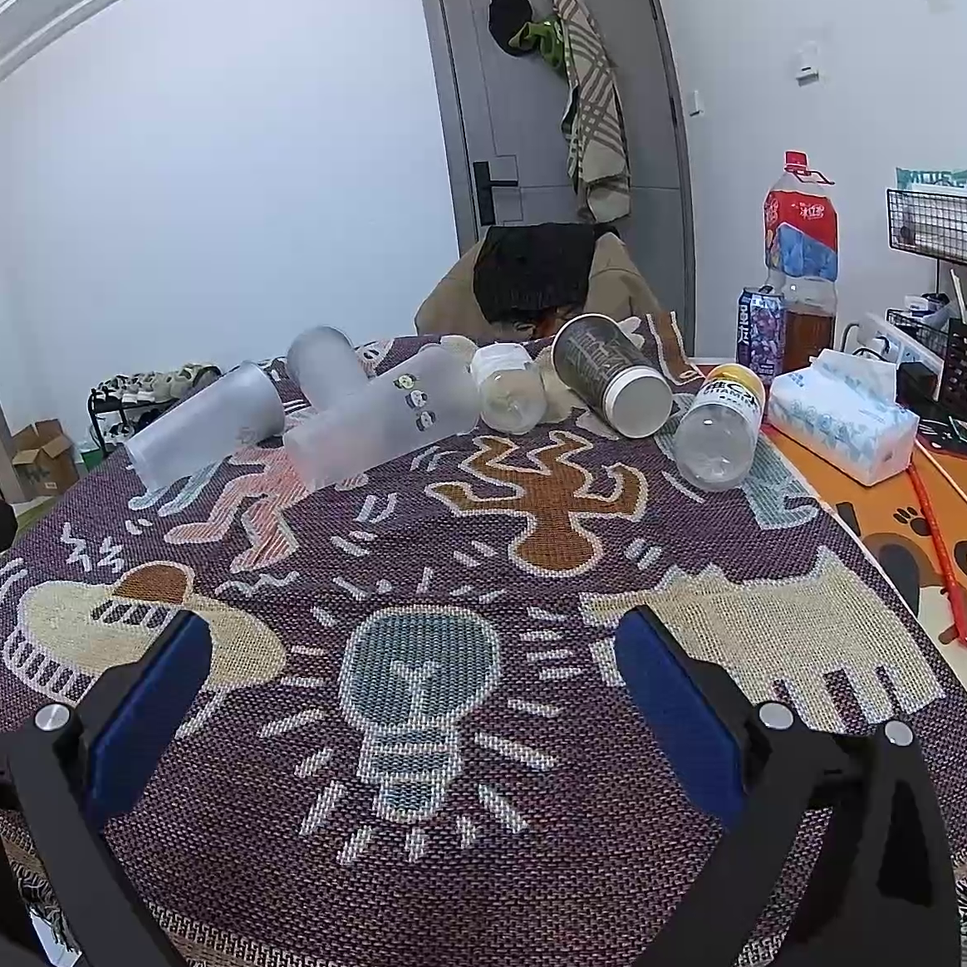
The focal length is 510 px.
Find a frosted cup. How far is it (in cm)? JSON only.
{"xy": [421, 402], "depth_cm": 41.1}
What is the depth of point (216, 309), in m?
1.926
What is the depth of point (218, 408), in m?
0.472
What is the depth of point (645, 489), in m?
0.345
